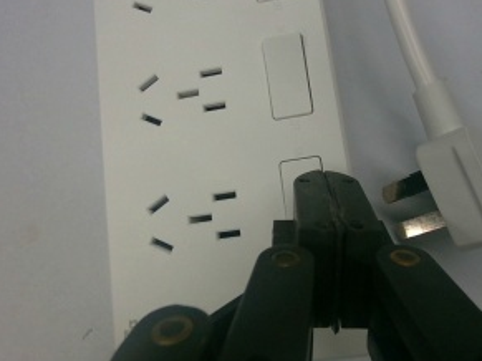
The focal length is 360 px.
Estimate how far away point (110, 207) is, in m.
0.13
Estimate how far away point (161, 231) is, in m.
0.12
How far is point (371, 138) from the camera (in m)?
0.14
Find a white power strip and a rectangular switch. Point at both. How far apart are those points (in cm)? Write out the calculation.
White power strip: at (222, 115), depth ≈ 12.4 cm
Rectangular switch: at (282, 48), depth ≈ 12.4 cm
Offset across the image ≈ 3.1 cm
Depth offset = 12.4 - 12.4 = 0.0 cm
Straight-line distance = √(offset across the image² + depth offset²) = √(3.1² + 0.0²) = 3.1 cm
